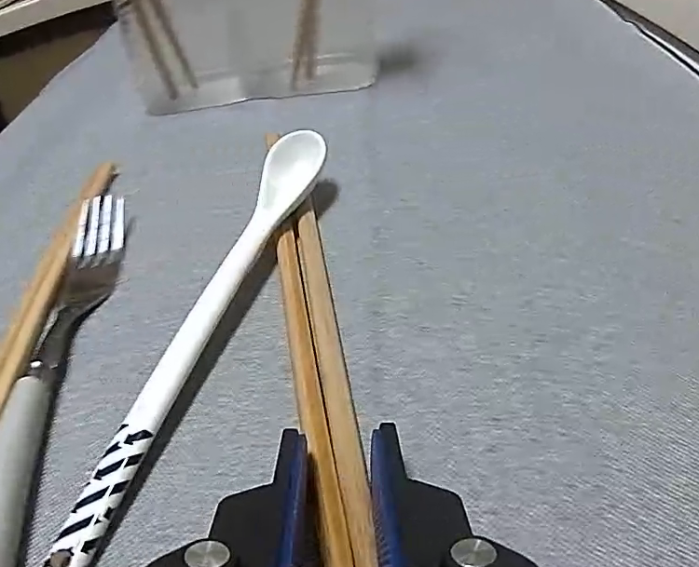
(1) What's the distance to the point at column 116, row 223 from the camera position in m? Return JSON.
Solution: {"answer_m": 0.226}
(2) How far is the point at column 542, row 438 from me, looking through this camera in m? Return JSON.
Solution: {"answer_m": 0.128}
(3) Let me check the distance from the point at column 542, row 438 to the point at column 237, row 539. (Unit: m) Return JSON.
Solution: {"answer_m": 0.079}
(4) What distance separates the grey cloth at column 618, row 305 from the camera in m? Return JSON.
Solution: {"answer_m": 0.158}
